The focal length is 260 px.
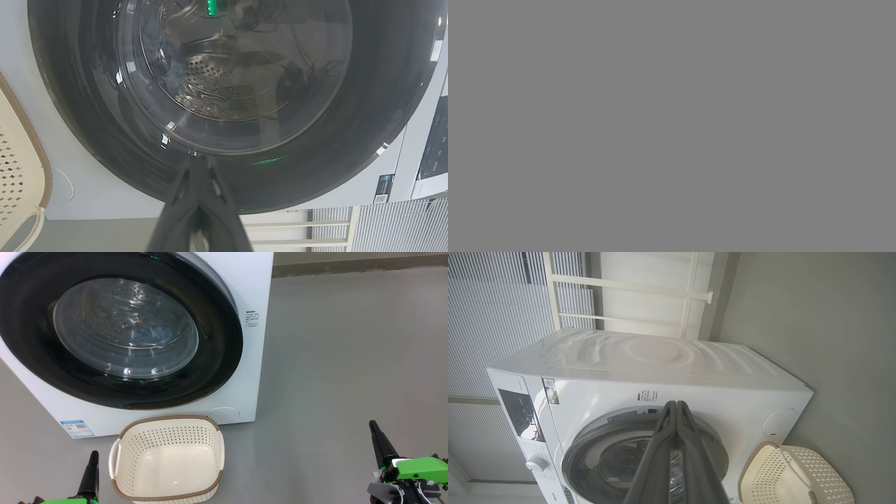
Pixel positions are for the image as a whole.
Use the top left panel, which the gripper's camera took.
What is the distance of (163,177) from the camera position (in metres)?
0.380

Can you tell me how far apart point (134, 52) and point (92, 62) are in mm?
54

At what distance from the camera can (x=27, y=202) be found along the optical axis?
0.377 metres

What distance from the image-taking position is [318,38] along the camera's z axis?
322mm

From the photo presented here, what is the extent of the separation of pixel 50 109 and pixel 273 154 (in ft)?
1.115

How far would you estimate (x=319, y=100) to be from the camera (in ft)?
1.142

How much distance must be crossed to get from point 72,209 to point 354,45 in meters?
0.553

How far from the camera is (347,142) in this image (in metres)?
0.351

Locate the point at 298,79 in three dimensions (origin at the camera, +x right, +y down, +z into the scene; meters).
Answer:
(0.095, -0.061, 0.347)

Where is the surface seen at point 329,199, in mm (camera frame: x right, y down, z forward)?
(171, 121, 447)

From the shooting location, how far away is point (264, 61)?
13.51 inches

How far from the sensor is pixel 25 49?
1.082 feet

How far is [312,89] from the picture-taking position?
34.6cm

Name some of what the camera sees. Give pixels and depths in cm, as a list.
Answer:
- door (399, 36): 28.1 cm

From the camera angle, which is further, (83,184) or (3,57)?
(83,184)

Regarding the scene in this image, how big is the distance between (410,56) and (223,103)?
8.77 inches

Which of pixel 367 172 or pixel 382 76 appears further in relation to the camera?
pixel 367 172
